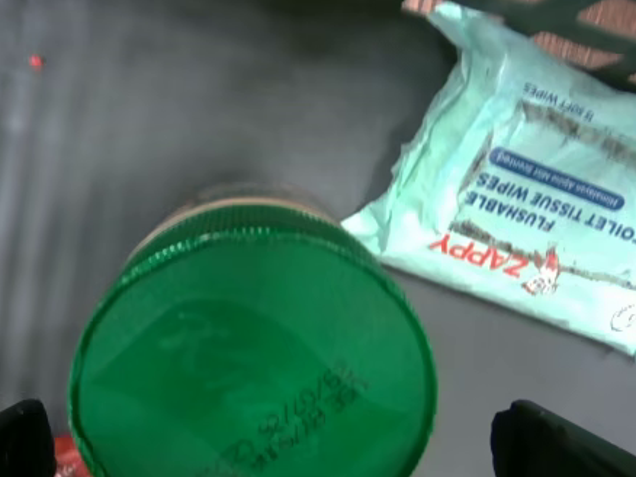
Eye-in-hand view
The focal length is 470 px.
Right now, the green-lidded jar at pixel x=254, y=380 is 24 mm from the gripper tips.
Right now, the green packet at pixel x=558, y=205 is 102 mm from the gripper tips.
